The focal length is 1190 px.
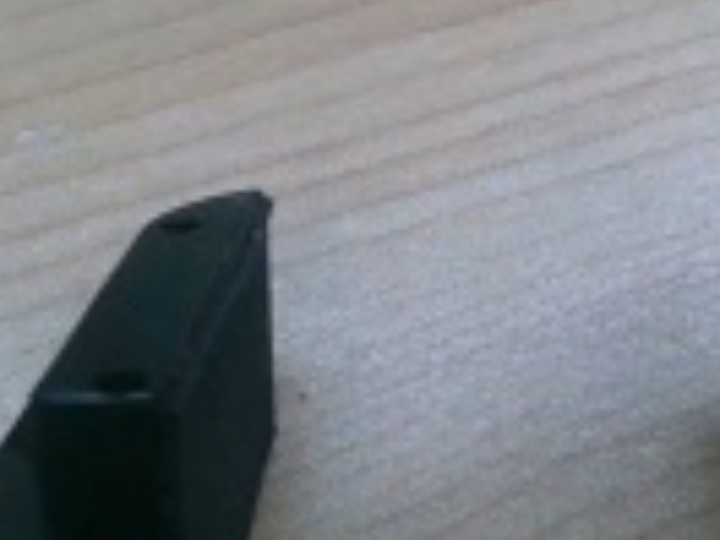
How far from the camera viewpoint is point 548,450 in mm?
109

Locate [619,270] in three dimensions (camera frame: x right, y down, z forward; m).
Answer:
(0.026, 0.000, 0.119)

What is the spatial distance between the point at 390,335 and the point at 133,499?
0.047 m

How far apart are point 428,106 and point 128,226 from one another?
34 millimetres

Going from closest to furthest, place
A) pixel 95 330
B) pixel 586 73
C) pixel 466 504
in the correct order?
pixel 95 330, pixel 466 504, pixel 586 73

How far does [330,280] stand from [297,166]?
0.014 m

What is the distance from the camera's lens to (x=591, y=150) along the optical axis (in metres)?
0.126

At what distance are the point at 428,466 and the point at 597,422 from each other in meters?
0.017

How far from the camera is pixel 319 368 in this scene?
0.113 metres

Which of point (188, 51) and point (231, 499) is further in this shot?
point (188, 51)

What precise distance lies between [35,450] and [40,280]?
49 mm

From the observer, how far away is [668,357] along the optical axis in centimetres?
11.4

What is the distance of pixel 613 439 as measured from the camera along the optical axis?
4.32 inches

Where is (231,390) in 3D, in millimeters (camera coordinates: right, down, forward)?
(-9, 8, 82)

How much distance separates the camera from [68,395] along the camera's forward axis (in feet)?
0.230

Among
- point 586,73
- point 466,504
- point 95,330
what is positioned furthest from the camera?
point 586,73

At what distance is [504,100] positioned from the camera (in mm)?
129

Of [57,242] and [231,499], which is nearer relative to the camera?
[231,499]

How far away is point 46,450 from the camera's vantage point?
71mm

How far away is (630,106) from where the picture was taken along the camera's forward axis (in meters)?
0.128

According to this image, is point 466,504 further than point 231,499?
Yes

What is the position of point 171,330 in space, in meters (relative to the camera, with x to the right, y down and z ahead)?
(-0.012, 0.004, 0.077)
